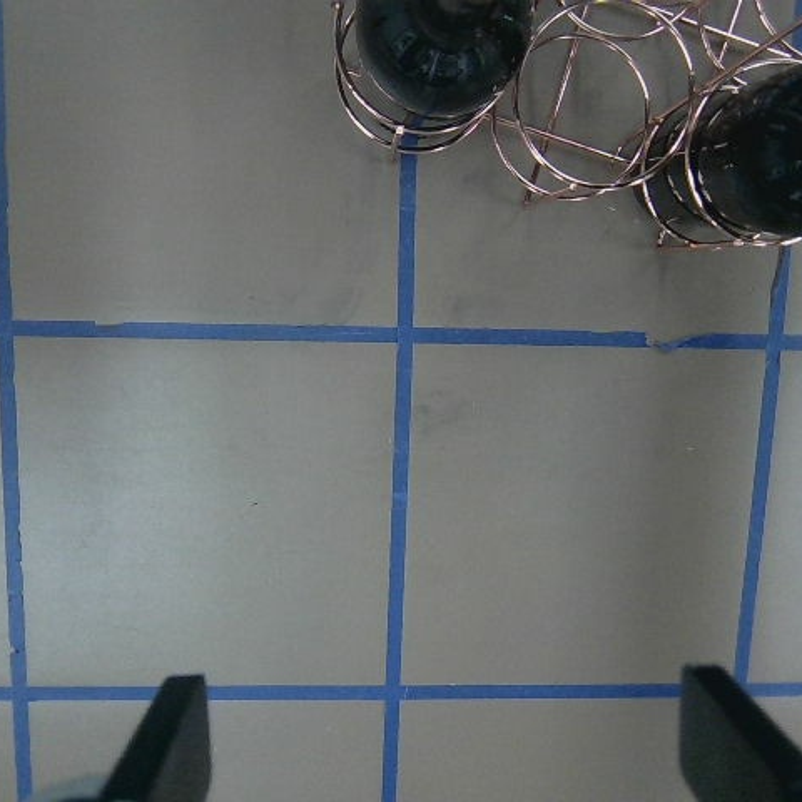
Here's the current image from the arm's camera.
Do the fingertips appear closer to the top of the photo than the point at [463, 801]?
Yes.
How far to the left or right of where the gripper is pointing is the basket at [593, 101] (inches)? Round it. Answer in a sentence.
The lateral shift required before the jaws line up with the basket at [593, 101] is 5 inches to the right.
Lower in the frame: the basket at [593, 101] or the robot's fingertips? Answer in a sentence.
In the frame, the robot's fingertips appear lower than the basket at [593, 101].
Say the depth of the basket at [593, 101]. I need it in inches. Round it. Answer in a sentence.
The picture puts the basket at [593, 101] at a depth of 18 inches.
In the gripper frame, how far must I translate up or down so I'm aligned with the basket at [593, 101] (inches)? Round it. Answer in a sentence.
The gripper's vertical error to the basket at [593, 101], expressed in its own frame, is 8 inches up.
